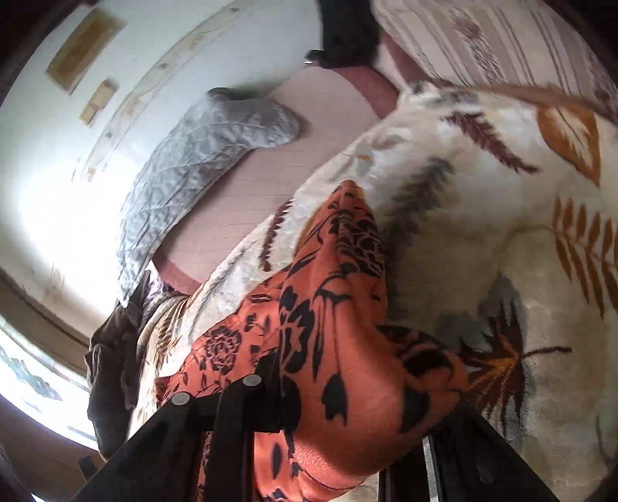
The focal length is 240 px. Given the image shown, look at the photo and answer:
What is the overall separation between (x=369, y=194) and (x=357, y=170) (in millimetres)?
76

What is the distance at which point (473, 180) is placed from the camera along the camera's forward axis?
0.571 feet

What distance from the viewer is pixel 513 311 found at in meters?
0.109

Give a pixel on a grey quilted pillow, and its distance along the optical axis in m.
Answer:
[201,162], 0.392 m

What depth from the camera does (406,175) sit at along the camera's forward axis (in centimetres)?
24.3

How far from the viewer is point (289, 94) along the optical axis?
41.6 centimetres

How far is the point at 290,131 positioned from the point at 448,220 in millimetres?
381

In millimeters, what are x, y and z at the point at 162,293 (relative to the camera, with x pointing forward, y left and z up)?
(596, 446, -63)

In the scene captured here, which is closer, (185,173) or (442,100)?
(442,100)

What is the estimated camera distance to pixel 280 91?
423 mm

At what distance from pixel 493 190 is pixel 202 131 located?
0.472m

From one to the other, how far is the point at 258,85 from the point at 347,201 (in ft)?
2.386

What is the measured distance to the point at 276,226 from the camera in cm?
39.9

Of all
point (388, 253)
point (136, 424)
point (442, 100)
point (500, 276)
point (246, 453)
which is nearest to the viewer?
point (246, 453)

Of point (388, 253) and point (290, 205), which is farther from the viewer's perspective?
point (290, 205)

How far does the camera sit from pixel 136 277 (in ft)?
1.562

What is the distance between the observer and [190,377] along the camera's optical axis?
26.7 cm

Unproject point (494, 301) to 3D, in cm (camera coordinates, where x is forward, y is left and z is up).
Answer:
(12.3, -11.9, -1.9)
